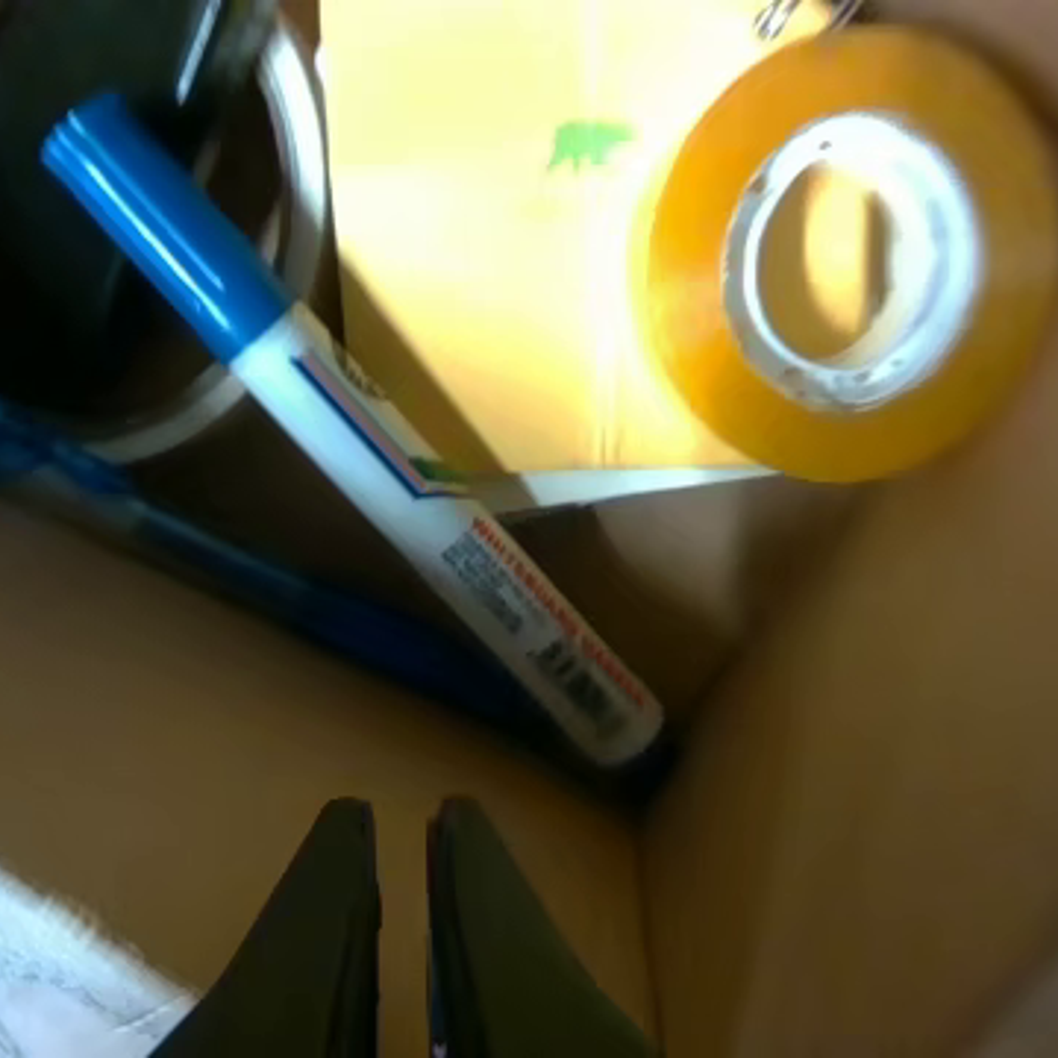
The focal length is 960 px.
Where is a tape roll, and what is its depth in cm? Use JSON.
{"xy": [874, 104], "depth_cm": 12.2}
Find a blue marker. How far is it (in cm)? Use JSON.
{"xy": [263, 333], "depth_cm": 13.6}
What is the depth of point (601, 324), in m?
0.152
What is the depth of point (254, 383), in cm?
13.9
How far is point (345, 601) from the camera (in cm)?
16.5
